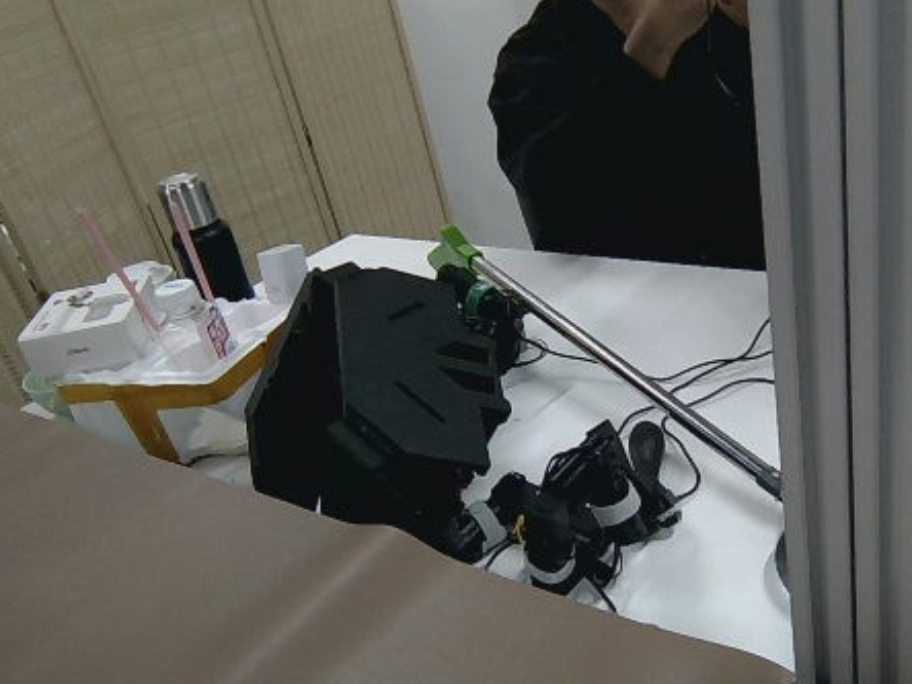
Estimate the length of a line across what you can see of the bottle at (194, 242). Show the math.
Real size ≈ 6.8 cm
Edges: (174, 250), (228, 229)
Apparent size = √((228 − 174)² + (250 − 229)²) = 58 px
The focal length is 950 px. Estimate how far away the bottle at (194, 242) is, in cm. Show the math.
Depth = focal length × real size ÷ apparent size = 950 × 6.8 ÷ 58 = 111.4 cm
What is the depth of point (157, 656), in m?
0.612
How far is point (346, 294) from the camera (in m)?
0.861
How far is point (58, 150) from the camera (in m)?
1.698
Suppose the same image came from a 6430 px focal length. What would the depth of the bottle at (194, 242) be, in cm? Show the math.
Depth = focal length × real size ÷ apparent size = 6430 × 6.8 ÷ 58 = 753.9 cm
